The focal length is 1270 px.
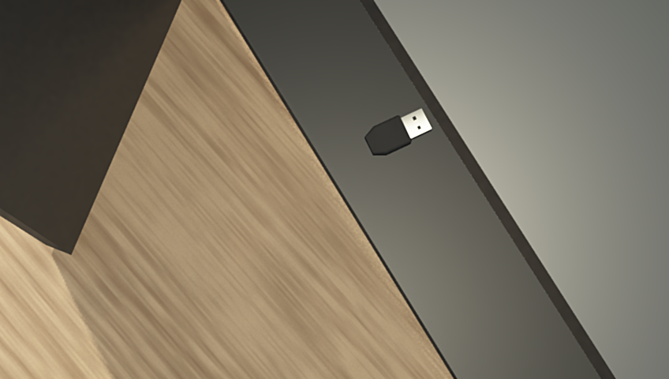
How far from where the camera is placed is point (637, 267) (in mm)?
315

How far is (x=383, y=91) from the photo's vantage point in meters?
0.64

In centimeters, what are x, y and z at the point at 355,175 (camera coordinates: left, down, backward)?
(-1.0, -0.7, -63.4)

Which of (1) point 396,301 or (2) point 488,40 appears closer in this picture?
(2) point 488,40

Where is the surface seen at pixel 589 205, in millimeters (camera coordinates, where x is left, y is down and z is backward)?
(-64, 4, -318)

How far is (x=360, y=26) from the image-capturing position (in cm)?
64.8

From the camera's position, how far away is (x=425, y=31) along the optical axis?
32.6 cm

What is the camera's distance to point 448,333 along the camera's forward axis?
2.036 feet

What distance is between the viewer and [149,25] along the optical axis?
0.62 m

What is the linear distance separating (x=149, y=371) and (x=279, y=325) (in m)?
0.07

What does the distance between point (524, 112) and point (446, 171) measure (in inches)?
12.32

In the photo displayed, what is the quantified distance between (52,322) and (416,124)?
208 millimetres

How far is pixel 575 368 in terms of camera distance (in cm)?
61.8

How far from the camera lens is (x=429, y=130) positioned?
0.63 m

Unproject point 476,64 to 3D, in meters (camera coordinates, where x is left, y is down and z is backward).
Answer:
(-0.036, -0.032, -0.324)

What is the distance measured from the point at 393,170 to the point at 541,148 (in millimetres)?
315

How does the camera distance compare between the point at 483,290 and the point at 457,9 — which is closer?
the point at 457,9

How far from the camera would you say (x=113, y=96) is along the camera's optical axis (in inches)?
23.65

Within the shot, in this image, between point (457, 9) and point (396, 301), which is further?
point (396, 301)

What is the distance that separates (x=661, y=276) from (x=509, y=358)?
0.31 metres

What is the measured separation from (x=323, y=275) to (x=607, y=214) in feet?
1.09
